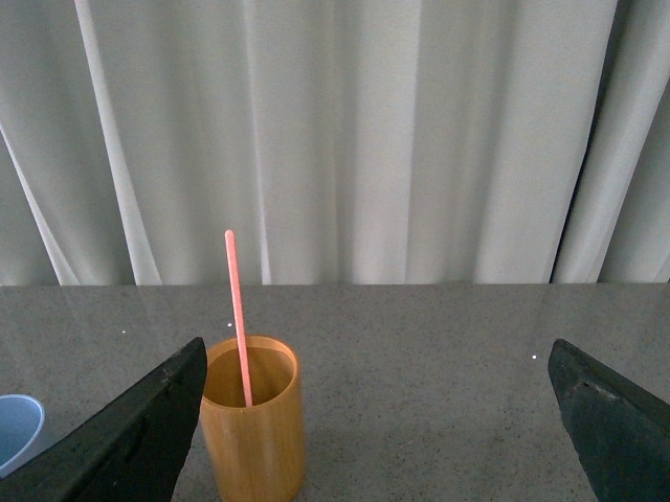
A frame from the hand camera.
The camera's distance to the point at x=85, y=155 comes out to 22.9 inches.
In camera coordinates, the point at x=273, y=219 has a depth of 23.5 inches.
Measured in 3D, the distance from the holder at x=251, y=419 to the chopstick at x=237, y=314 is 3.4 inches.
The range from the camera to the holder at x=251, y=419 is 11.5 inches.
